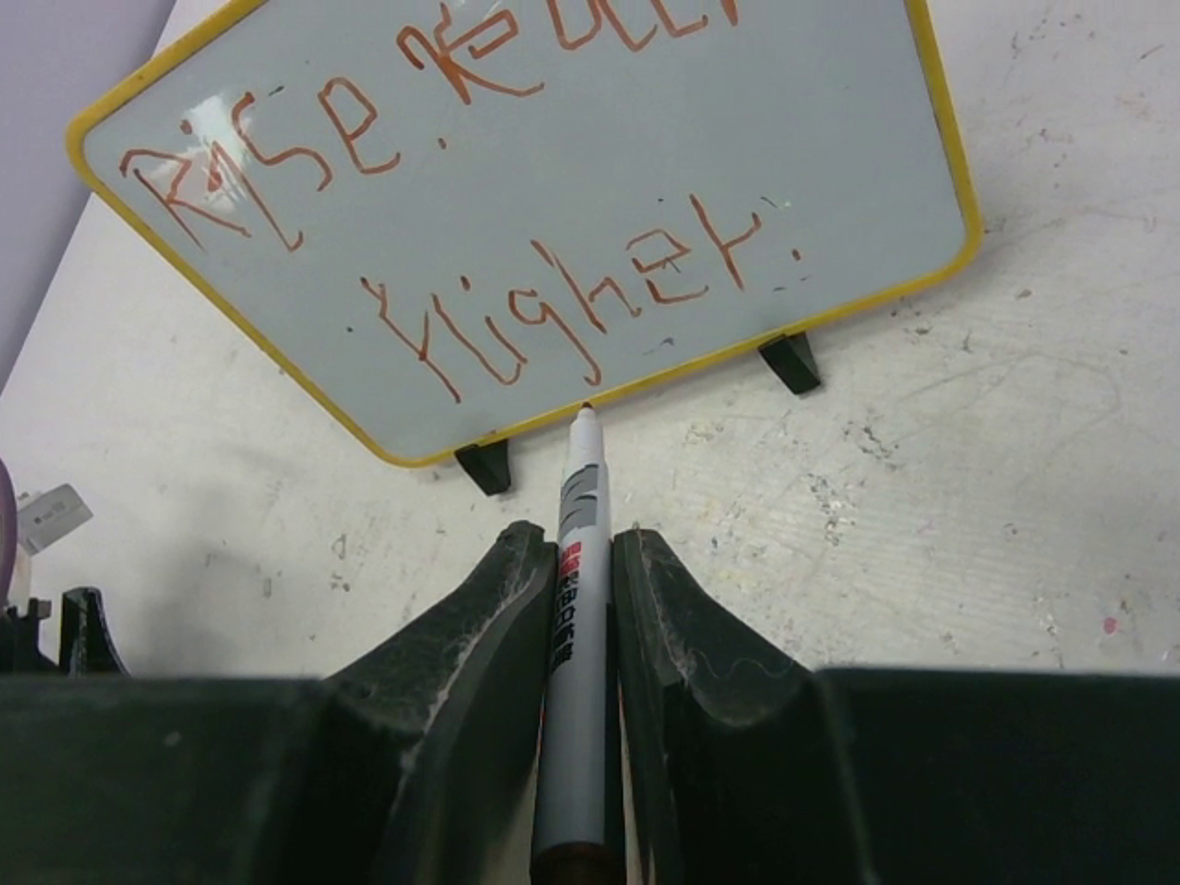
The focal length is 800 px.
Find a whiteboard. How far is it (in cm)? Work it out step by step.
Location: (509, 203)
Edges: (141, 232), (978, 232)
Size in the image = 978 − 141 = 837 px
Actual size ≈ 33.1 cm
Distance from the camera = focal length × actual size ÷ size in the image = 800 × 33.1 ÷ 837 = 31.6 cm
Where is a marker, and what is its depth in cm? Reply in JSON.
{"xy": [579, 825], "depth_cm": 9.0}
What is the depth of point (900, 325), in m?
0.34
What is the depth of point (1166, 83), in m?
0.32
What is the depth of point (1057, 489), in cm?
29.2
